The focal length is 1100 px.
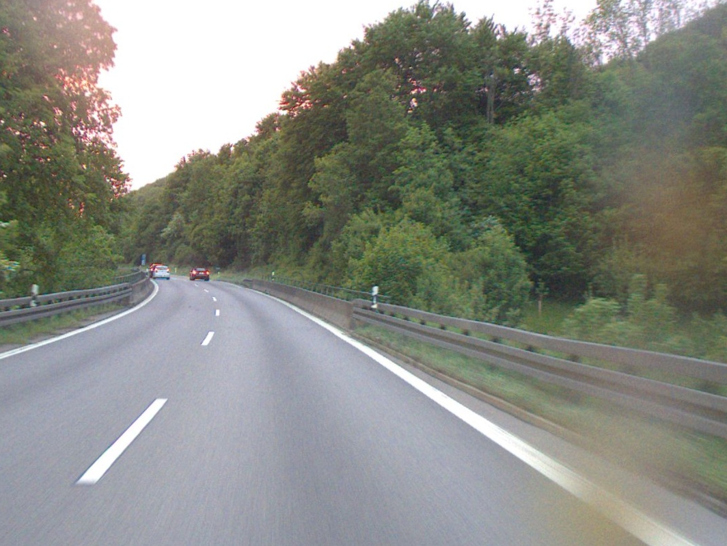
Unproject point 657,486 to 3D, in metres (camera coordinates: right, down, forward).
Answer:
(2.34, 1.61, 8.88)

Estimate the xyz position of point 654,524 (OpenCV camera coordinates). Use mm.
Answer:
(1916, 1580, 7366)

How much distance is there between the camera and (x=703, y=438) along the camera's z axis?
9.25 meters

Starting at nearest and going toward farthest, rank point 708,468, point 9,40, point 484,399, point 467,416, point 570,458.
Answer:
point 708,468 → point 570,458 → point 467,416 → point 484,399 → point 9,40

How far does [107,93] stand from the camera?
199 ft

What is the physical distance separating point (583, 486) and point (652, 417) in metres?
2.65

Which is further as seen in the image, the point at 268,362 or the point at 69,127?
the point at 69,127

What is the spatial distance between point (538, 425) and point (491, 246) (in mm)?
61087

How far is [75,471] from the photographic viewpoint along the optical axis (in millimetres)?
9015

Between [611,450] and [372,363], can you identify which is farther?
[372,363]

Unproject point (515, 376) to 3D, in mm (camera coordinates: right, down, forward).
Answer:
(2114, 1377, 15511)

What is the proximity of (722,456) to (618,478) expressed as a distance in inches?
34.3

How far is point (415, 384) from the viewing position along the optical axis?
17.5 meters

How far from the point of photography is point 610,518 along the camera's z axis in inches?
296

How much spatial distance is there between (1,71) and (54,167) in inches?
369

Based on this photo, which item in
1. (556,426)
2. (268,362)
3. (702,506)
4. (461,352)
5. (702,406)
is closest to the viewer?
(702,506)

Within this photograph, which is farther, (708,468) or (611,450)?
(611,450)

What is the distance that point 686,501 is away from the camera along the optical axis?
820 cm

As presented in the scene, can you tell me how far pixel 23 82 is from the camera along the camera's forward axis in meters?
49.4

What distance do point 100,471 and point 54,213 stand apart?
49.8m

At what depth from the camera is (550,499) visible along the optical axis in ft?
26.7

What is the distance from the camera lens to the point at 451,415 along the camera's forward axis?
13293mm

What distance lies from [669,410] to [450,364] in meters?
8.78
